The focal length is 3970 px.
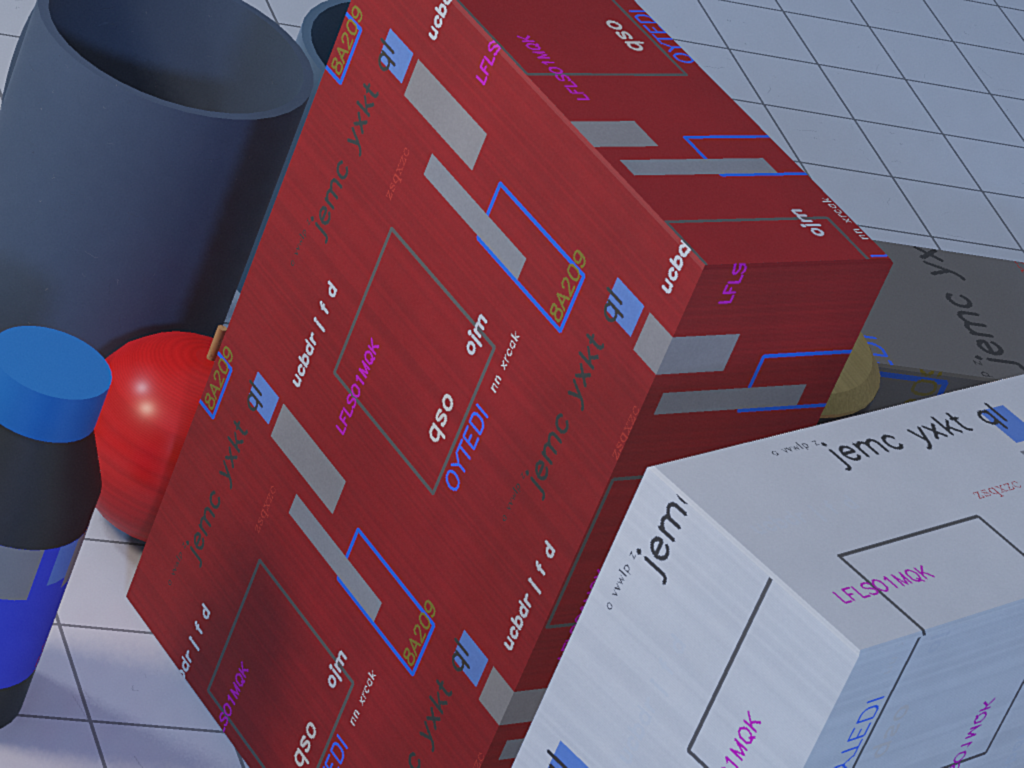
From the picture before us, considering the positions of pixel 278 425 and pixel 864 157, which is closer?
pixel 278 425

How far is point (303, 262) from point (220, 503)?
0.074 metres

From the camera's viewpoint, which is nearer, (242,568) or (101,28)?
(242,568)

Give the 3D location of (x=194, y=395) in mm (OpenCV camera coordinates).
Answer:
(-85, 3, 1062)

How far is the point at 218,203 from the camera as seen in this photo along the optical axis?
3.555 feet

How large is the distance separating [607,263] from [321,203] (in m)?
0.112

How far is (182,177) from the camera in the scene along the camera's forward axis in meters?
1.073

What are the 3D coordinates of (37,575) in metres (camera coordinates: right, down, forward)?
(-0.116, 0.047, 0.971)

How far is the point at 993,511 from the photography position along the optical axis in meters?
0.833

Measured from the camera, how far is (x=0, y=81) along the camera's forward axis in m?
1.276

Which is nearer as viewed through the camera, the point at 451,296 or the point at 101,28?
the point at 451,296

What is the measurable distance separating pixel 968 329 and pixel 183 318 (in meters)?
0.255

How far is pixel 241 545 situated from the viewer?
1.021 m

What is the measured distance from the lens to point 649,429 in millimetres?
899

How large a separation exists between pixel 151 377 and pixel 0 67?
251 mm

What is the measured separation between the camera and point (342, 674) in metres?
0.988

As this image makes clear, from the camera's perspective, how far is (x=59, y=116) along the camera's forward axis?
1072 millimetres
